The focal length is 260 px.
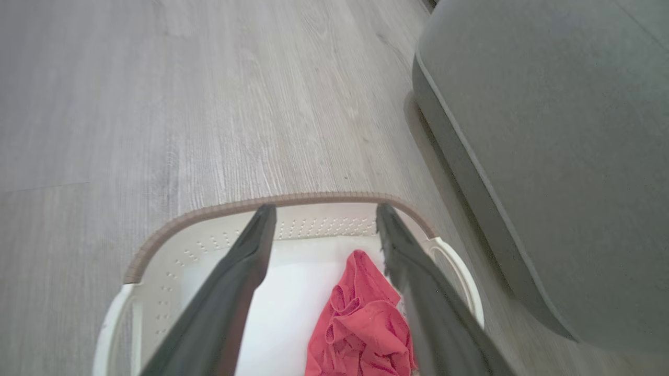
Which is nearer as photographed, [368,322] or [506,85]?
[368,322]

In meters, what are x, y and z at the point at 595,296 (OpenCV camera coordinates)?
(0.289, 0.129, 0.264)

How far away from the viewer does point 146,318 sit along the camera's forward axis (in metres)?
0.201

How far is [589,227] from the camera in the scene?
26.1 centimetres

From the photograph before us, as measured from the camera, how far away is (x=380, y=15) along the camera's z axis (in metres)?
0.707

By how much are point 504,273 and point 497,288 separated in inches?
2.62

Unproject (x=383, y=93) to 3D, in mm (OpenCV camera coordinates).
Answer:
(114, -193, 571)

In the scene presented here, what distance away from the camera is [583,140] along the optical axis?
258 mm

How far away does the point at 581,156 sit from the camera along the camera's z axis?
0.260 metres

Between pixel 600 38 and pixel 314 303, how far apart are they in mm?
416

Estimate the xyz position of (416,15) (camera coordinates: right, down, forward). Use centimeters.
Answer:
(25.1, -49.2, 75.5)

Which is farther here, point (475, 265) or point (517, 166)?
point (475, 265)

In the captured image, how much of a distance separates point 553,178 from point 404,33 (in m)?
0.576

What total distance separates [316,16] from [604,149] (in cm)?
63.0

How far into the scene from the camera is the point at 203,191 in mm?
383

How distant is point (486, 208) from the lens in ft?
1.258

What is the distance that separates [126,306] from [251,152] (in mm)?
286

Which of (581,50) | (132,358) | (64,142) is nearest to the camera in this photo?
(132,358)

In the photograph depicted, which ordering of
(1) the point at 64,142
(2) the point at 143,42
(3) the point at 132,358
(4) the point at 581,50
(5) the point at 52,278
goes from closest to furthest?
1. (3) the point at 132,358
2. (4) the point at 581,50
3. (5) the point at 52,278
4. (1) the point at 64,142
5. (2) the point at 143,42

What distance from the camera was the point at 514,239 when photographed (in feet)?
1.127

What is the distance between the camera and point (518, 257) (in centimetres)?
34.3

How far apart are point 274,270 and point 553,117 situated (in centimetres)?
36.7
